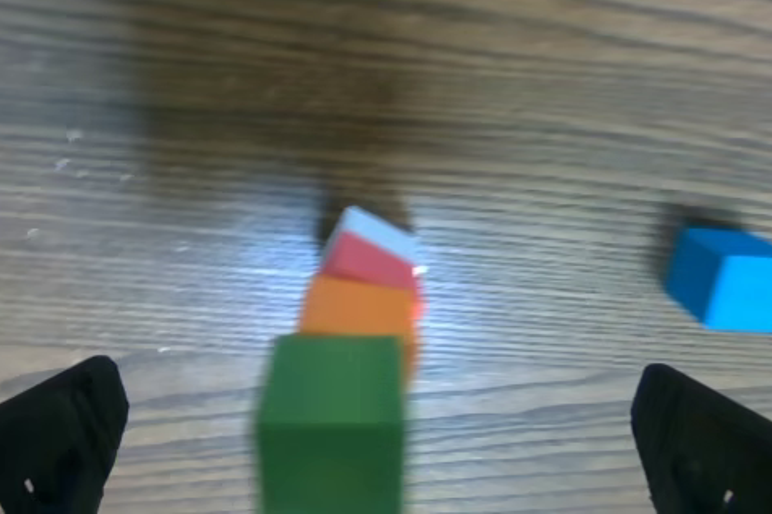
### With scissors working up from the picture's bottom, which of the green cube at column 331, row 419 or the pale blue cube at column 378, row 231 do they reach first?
The green cube

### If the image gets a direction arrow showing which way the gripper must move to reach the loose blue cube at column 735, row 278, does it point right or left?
Right

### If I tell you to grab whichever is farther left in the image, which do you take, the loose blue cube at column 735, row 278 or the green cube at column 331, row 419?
The green cube

